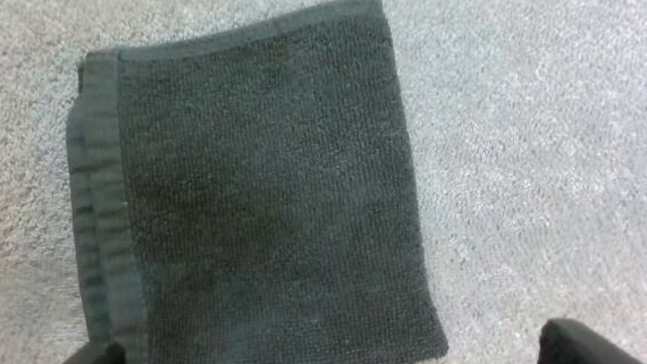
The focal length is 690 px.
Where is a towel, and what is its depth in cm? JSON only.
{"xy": [244, 197], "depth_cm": 29.8}
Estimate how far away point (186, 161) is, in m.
0.298
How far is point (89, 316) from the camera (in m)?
0.301
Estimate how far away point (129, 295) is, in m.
0.293
